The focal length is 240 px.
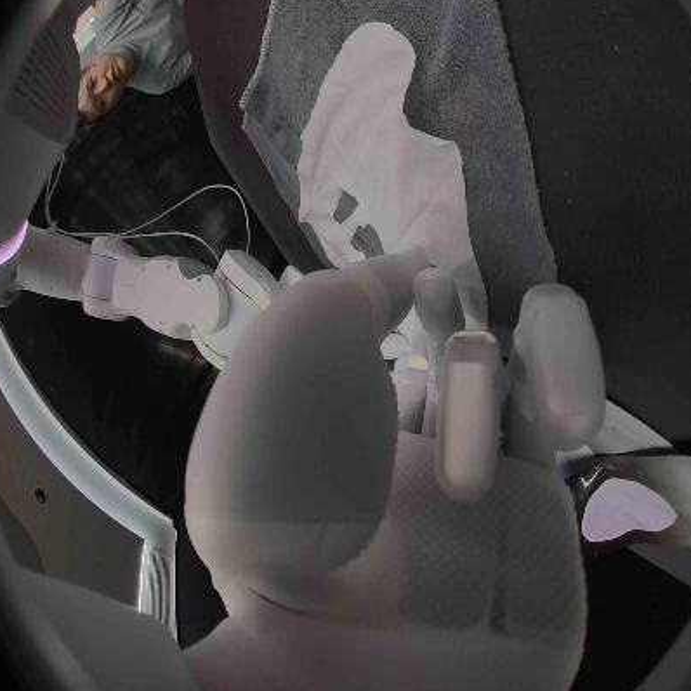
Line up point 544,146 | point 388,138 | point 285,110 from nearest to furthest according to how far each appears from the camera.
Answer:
point 544,146, point 388,138, point 285,110

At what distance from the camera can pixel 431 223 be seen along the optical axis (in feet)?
0.383

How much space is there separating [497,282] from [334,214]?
0.505 feet

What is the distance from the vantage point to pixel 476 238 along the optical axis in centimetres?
9.8

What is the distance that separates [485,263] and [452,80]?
0.071 m

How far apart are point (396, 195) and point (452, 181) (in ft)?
0.138

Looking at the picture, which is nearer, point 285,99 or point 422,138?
point 422,138

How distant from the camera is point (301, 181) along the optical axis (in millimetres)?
211

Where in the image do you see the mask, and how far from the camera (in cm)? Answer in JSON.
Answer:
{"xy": [388, 164], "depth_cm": 11.3}

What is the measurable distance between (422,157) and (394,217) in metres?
0.048

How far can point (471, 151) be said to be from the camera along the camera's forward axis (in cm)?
7.1

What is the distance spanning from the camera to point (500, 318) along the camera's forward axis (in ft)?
0.378

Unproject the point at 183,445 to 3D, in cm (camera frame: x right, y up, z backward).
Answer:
(-98.5, -48.9, -120.7)

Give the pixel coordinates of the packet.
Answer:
(622,513)

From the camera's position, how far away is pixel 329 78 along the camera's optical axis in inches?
3.86

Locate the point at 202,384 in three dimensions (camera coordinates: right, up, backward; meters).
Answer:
(-0.802, -0.183, -1.192)

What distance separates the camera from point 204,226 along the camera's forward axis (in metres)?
0.958

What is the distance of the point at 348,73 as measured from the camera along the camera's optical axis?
88 millimetres

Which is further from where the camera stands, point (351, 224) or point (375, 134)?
point (351, 224)
